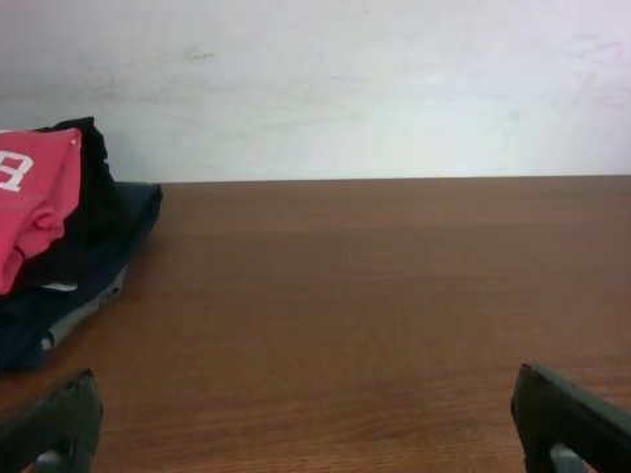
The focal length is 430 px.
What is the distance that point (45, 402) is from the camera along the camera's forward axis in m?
0.07

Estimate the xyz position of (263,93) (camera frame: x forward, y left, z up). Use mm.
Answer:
(564, 69, 189)

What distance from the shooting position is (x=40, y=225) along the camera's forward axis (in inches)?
13.13

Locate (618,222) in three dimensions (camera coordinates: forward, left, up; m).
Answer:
(0.553, -0.393, 0.018)

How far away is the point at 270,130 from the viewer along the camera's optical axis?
0.59m

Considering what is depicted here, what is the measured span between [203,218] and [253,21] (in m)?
0.25

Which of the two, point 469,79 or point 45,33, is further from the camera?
point 469,79

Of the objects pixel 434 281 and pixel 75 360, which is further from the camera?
pixel 434 281

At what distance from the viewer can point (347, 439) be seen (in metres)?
0.27

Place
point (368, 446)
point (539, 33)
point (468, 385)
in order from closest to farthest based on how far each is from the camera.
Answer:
point (368, 446) → point (468, 385) → point (539, 33)

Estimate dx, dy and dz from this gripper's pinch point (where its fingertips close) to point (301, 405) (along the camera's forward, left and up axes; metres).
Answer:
(0.197, 0.007, -0.082)

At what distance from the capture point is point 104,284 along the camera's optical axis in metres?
0.37

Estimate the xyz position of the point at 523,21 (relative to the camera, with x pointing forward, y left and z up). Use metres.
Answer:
(0.565, -0.276, 0.285)

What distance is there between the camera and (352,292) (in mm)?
404

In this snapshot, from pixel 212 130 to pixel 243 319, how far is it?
314 mm

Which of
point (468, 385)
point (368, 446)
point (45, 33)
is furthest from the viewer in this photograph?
point (45, 33)

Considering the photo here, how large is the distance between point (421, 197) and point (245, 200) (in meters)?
0.24

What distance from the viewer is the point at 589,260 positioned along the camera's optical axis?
47.0 cm

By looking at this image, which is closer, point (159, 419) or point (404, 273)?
point (159, 419)

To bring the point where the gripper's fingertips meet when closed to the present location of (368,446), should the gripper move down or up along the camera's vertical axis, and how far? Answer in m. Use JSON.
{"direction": "down", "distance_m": 0.098}

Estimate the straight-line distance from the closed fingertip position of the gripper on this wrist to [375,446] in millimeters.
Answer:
202

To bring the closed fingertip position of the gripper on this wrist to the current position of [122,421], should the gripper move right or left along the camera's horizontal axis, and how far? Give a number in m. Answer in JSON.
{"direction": "left", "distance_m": 0.124}

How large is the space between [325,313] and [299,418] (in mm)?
109

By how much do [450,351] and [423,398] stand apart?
0.06 m

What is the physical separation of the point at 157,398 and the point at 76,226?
6.57 inches

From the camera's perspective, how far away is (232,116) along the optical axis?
1.877ft

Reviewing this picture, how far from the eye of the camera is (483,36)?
1.861ft
